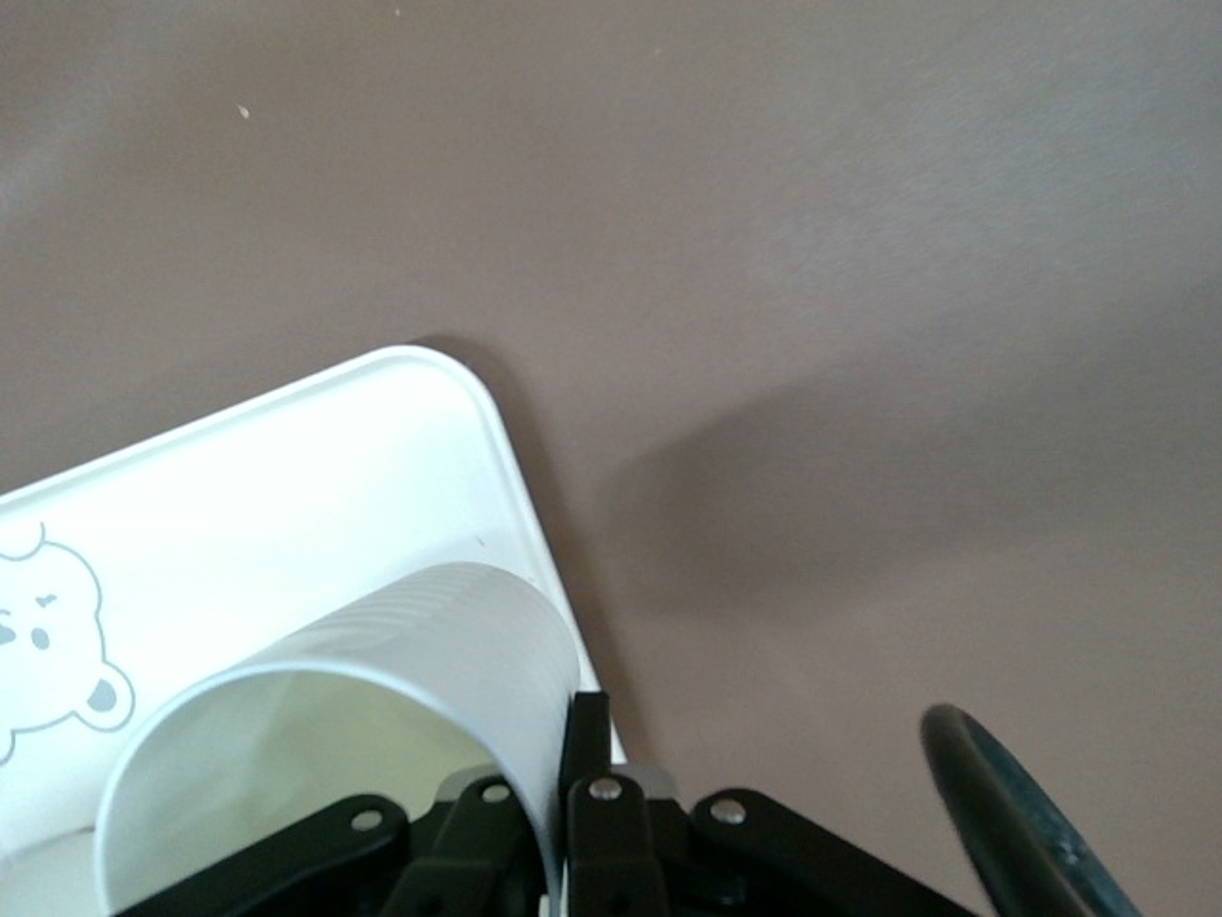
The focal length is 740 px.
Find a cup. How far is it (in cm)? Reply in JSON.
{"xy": [443, 673], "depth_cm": 12.2}
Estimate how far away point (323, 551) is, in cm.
27.8
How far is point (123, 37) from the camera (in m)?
0.260
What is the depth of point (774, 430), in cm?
24.8
